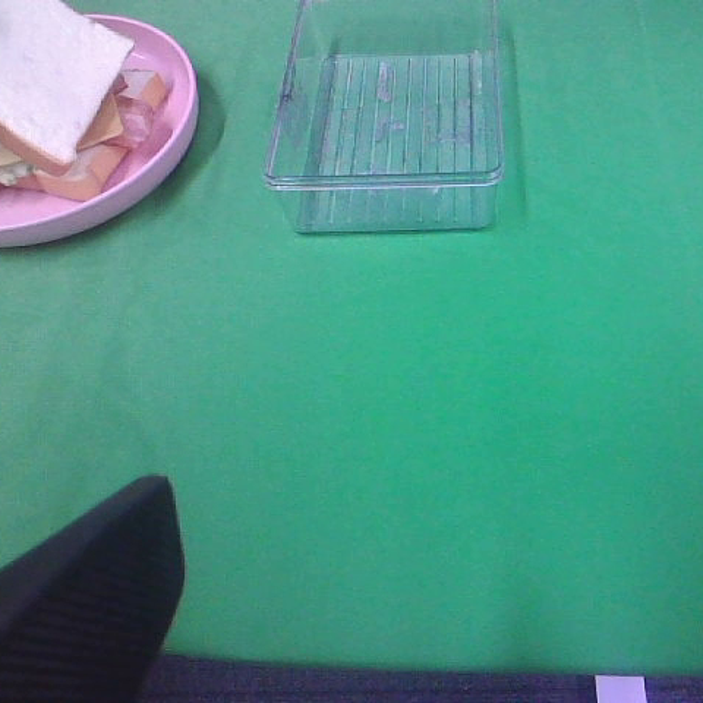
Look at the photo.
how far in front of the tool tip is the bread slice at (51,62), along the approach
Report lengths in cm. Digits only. 37.3
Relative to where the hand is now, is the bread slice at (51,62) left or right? left
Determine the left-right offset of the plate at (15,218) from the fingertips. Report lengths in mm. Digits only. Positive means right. -253
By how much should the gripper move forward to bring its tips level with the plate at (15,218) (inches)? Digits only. 13.5
